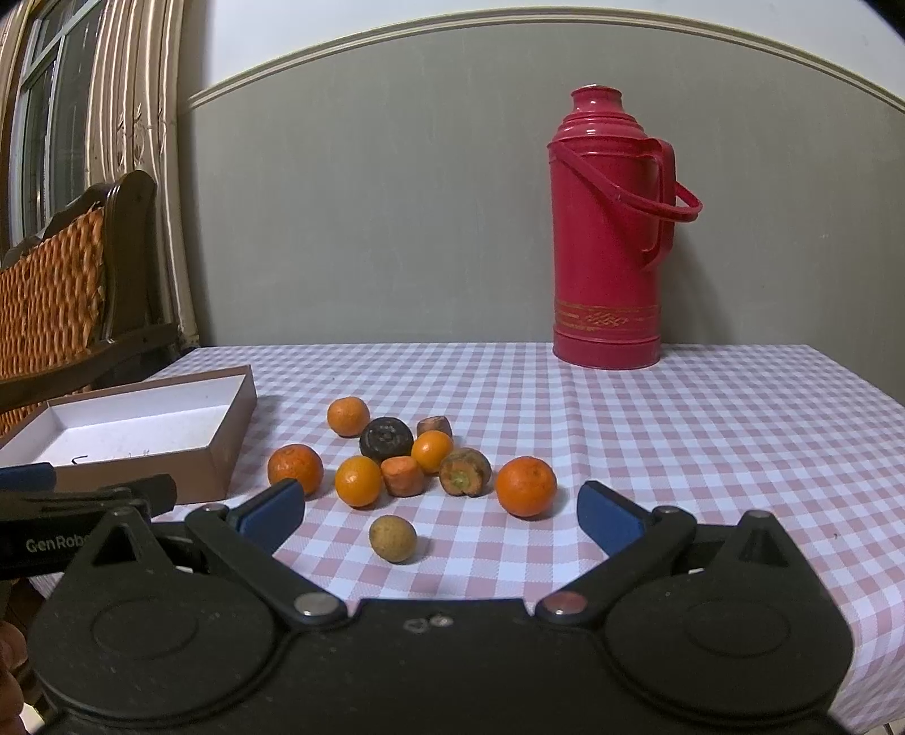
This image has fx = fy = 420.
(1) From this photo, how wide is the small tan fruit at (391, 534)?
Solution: Probably around 1.1 inches.
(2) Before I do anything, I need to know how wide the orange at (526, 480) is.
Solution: The orange at (526, 480): about 1.5 inches.
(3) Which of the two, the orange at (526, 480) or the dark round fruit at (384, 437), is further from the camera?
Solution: Farther: the dark round fruit
